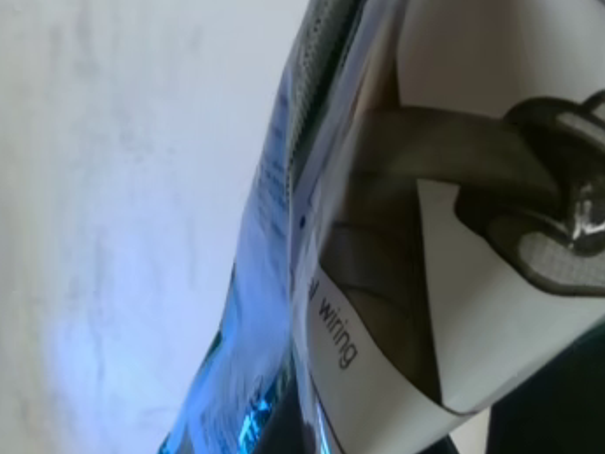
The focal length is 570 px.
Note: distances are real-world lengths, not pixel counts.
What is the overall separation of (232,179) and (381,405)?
0.678ft

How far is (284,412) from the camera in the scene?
0.255 ft

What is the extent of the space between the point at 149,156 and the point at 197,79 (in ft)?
0.129

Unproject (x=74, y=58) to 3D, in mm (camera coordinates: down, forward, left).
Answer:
(-68, 235, 92)

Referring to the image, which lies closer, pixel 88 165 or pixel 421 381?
pixel 421 381

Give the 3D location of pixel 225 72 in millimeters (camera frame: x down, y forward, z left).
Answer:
(-67, 250, 33)

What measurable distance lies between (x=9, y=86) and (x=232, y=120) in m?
0.089

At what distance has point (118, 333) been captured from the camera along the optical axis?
271 mm

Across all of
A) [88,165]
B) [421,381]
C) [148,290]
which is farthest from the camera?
[148,290]

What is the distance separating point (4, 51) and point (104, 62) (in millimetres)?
36

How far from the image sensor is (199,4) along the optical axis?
24.0 cm

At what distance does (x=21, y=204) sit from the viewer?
0.806 feet

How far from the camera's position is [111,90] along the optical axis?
9.51 inches

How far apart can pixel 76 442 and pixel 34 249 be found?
0.320 feet

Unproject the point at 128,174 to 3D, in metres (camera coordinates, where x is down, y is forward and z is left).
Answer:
(-0.023, 0.253, 0.075)

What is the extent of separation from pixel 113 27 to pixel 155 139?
0.048 m

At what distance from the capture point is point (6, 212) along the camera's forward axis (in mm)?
245

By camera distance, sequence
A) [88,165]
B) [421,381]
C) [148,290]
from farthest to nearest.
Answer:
[148,290], [88,165], [421,381]

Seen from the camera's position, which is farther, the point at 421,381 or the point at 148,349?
the point at 148,349

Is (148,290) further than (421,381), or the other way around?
(148,290)

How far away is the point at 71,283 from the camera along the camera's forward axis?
0.851 ft

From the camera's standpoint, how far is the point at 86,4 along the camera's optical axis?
23.1cm

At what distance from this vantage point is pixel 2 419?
26.9 centimetres
